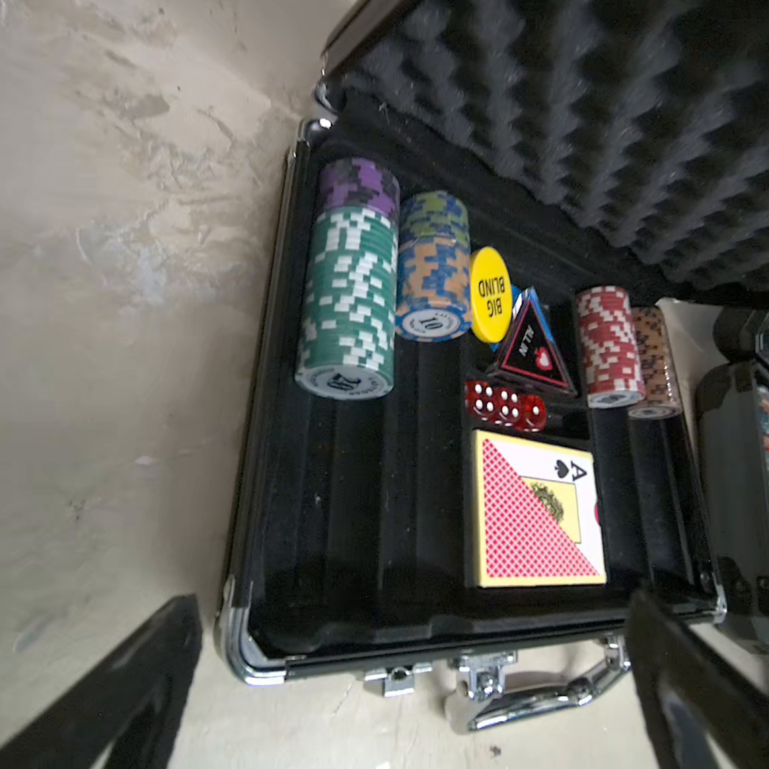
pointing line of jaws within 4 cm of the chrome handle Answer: No
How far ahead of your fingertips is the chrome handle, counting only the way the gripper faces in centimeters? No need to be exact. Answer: 4 cm
